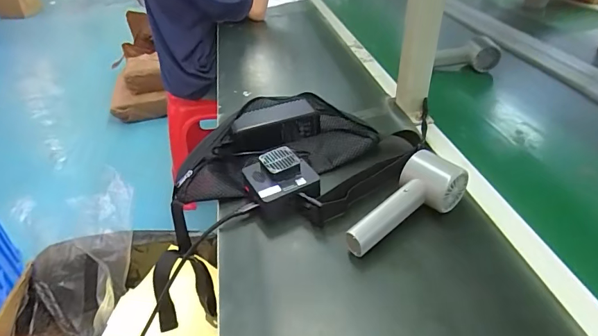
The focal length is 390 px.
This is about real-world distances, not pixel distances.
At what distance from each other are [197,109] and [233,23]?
371mm

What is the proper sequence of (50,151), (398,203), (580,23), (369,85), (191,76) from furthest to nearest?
1. (50,151)
2. (191,76)
3. (580,23)
4. (369,85)
5. (398,203)

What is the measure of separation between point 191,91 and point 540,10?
112.8 centimetres

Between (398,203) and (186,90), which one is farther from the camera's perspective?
(186,90)

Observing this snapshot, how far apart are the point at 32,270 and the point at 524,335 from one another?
2.691 feet

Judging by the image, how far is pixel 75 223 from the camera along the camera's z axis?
77.8 centimetres

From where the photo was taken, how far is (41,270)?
75.7cm

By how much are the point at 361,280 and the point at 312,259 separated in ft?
0.191

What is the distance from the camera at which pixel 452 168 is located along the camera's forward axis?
43.6cm

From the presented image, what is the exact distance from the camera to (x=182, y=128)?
153.5 cm

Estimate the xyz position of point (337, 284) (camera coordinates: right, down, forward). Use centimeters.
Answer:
(3.8, 11.6, 39.0)

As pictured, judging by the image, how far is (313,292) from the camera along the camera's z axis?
0.386 m

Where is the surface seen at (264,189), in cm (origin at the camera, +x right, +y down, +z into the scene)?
(-4.1, 2.5, 46.5)

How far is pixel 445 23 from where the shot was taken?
915 mm

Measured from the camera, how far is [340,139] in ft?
1.843

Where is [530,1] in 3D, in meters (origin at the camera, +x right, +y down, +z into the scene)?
(0.693, -0.498, 1.173)

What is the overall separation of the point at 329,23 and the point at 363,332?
2.943 feet

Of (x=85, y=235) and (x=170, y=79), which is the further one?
(x=170, y=79)

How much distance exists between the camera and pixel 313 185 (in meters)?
0.472

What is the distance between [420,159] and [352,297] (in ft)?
0.584

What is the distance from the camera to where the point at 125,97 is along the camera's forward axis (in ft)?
7.501

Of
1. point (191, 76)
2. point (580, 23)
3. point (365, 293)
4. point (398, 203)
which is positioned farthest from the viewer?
point (191, 76)
